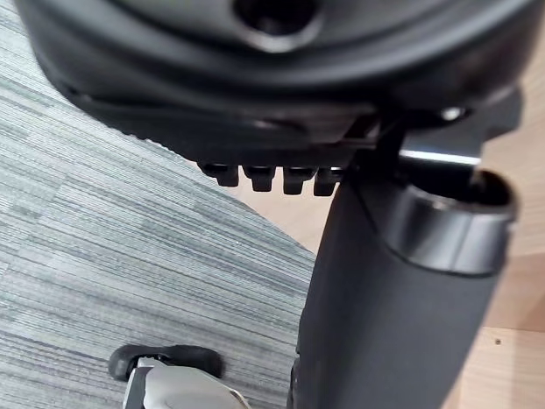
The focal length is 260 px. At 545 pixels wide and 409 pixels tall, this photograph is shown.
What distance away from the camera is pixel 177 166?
586 millimetres

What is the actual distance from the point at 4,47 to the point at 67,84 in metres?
0.76

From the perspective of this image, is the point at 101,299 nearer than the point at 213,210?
Yes

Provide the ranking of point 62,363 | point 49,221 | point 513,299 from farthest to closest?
point 49,221 > point 62,363 > point 513,299

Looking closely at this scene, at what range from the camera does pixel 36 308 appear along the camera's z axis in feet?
1.47

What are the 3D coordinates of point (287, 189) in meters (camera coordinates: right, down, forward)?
(0.008, -0.007, 0.131)

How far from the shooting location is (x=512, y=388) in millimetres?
481

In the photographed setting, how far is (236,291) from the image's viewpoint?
0.56 metres

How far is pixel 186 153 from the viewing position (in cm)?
7.5

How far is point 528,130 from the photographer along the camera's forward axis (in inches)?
6.63

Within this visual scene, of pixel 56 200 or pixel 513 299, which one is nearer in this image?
pixel 513 299

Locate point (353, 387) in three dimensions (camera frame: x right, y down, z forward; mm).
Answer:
(17, 39, 53)

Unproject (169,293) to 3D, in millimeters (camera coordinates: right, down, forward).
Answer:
(-202, 177, 515)

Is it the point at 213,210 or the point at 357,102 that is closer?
the point at 357,102

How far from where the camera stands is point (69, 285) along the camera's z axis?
471mm

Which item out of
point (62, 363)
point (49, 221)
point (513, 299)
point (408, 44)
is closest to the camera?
point (408, 44)

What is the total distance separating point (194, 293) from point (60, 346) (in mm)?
229

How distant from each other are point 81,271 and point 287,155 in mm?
555

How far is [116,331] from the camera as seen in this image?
1.554ft

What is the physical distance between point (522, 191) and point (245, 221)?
0.48 meters

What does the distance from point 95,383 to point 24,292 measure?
196mm

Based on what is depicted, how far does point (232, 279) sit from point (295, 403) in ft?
1.63

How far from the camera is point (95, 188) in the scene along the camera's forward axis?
20.69 inches
